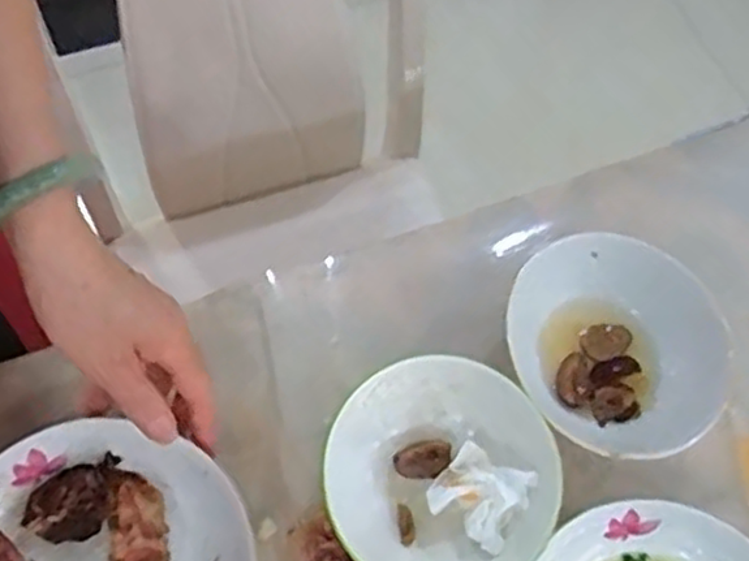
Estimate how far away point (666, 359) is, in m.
0.48
